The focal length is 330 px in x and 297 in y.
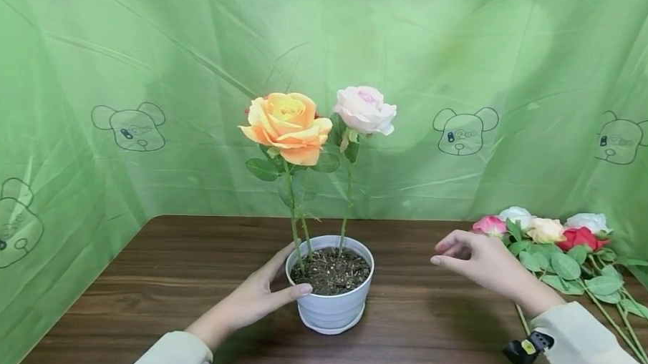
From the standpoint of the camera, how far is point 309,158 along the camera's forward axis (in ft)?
1.147

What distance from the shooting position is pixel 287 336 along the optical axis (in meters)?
0.523

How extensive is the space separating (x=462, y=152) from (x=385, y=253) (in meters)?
0.270

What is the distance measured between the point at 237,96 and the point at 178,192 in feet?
0.993

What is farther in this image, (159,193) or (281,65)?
(159,193)

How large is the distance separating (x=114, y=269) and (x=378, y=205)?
1.739 ft

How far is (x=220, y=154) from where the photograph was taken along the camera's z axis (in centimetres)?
68.6

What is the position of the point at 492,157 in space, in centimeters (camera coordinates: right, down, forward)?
(33.6, -5.4, 64.0)

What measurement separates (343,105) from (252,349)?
40.8 cm

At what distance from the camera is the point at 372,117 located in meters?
0.386

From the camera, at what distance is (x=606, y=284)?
54.7 cm

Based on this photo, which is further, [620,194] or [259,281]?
[620,194]

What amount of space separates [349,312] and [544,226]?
0.461 meters

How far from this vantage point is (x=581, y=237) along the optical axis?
0.619 meters

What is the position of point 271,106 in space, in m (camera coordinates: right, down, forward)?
(-0.053, -0.085, 0.338)

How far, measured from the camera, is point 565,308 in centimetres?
35.6

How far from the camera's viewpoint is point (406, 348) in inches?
19.35

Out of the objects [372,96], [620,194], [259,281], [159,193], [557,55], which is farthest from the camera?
[159,193]

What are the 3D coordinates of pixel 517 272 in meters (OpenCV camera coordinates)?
(0.237, 0.123, 0.394)

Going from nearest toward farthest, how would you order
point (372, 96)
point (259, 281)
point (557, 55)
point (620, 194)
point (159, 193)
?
point (372, 96) → point (259, 281) → point (557, 55) → point (620, 194) → point (159, 193)

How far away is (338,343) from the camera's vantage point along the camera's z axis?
507 mm

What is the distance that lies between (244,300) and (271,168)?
19.4cm

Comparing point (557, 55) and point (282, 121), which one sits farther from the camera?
point (557, 55)
